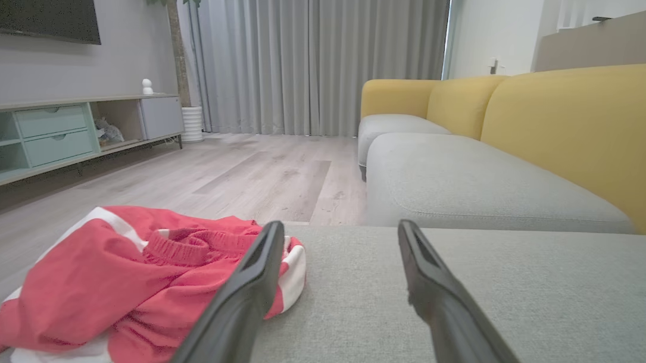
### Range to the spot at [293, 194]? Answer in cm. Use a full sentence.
Relative to the camera, the spot at [293, 194] sits at a depth of 168cm.

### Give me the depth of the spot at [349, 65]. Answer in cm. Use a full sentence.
From where the picture was taken, the spot at [349, 65] is about 350cm away.

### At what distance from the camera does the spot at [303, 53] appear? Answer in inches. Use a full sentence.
The spot at [303, 53] has a depth from the camera of 139in.

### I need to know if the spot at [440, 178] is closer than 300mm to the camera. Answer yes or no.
No

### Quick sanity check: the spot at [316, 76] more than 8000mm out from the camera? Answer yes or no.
No

